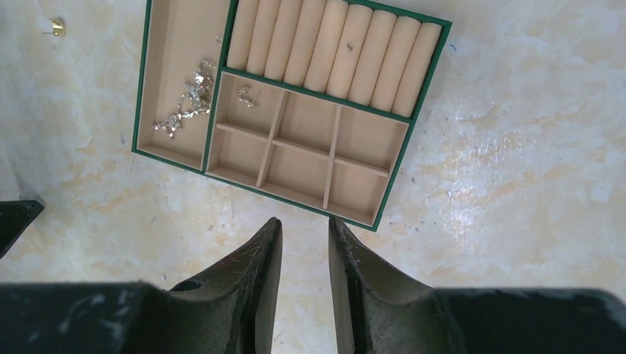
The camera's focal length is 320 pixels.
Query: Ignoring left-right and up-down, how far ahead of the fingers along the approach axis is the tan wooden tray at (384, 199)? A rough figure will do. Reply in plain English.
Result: The along-axis distance from the fingertips to the tan wooden tray at (384, 199) works out to 6 cm.
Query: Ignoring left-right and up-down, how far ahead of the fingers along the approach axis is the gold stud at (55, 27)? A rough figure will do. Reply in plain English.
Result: The along-axis distance from the fingertips to the gold stud at (55, 27) works out to 20 cm.
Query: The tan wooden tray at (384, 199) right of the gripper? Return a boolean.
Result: True
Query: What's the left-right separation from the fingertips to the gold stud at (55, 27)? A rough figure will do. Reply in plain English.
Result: The lateral shift required before the jaws line up with the gold stud at (55, 27) is 22 cm to the left.
